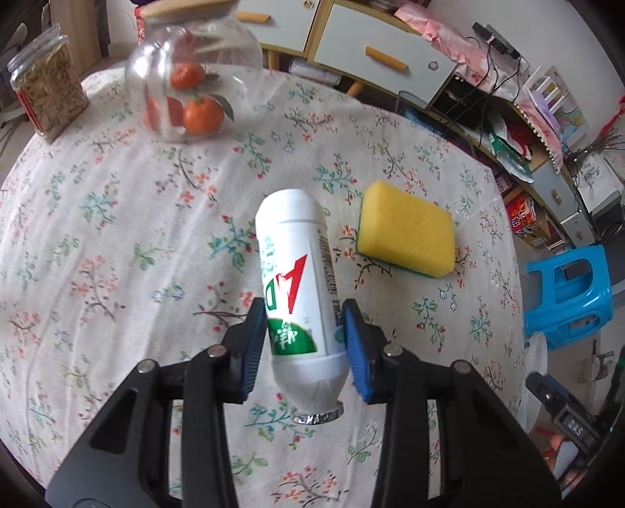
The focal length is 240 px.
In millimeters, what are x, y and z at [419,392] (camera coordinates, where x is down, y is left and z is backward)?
(43, -34, -55)

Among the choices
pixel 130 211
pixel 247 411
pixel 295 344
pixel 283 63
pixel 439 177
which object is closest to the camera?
pixel 295 344

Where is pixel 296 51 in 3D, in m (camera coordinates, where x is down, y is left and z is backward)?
(-0.554, 0.019, -0.523)

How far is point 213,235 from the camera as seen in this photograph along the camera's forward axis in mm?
161

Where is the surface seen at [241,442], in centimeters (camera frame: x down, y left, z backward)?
(13.0, 4.1, -11.5)

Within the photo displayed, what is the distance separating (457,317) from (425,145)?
22.4 cm

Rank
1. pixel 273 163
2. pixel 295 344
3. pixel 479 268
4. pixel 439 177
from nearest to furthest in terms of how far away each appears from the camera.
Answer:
pixel 295 344 < pixel 273 163 < pixel 479 268 < pixel 439 177

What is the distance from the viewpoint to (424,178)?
0.813 feet

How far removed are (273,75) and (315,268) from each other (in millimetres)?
269

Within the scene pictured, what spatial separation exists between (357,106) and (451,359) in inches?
11.97

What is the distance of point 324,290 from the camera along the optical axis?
105 mm

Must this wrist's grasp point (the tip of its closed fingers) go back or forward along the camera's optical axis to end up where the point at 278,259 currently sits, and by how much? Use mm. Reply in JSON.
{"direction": "back", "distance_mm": 22}

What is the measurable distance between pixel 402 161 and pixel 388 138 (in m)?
0.034

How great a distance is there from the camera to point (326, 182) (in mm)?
207

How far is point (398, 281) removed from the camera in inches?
7.45

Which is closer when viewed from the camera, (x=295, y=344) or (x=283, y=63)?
(x=295, y=344)

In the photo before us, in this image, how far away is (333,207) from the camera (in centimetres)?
20.0

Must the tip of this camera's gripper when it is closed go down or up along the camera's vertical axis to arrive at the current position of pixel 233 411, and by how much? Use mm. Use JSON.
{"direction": "down", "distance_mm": 72}

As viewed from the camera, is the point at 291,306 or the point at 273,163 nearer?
the point at 291,306

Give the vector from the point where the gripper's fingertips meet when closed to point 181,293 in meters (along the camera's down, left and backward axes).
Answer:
(-0.004, 0.080, -0.011)

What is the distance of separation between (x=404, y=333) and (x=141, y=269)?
204 millimetres

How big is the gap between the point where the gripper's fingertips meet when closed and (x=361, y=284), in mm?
67

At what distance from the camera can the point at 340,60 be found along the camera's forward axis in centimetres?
51.7

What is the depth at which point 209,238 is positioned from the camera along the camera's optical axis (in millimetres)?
160

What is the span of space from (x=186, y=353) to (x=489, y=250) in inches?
13.13

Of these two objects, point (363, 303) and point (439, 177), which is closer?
point (363, 303)

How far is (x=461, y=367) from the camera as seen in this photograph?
0.201 feet
